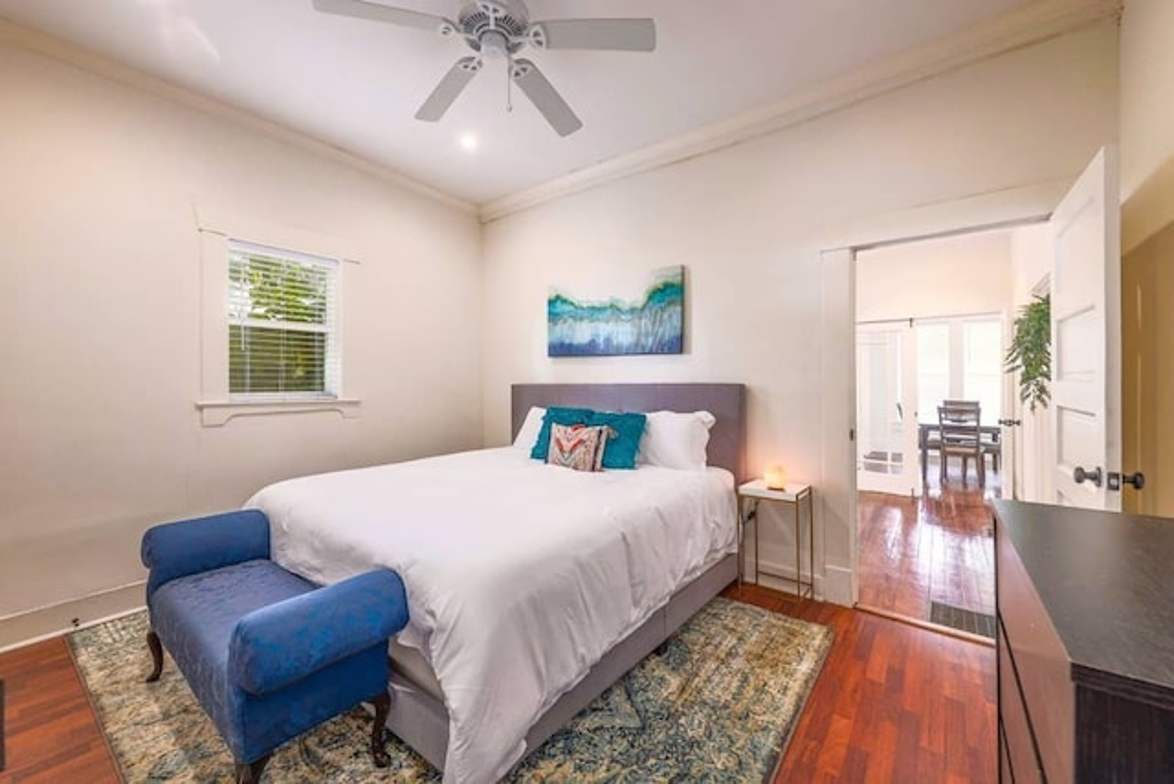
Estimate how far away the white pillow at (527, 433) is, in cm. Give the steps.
Edge pixels: (541, 407), (521, 450)
Real size ~ 35.6 cm
Size in the image = sqrt((541 - 521)**2 + (450 - 407)**2) = 47 px
Focal length ~ 490 px
Depth = focal length * real size / size in the image = 490 * 35.6 / 47 = 371.1 cm
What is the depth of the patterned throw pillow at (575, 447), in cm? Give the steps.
Edge pixels: (548, 445), (606, 445)
Real size ~ 34.9 cm
Size in the image = 606 - 548 = 58 px
Depth = focal length * real size / size in the image = 490 * 34.9 / 58 = 294.8 cm
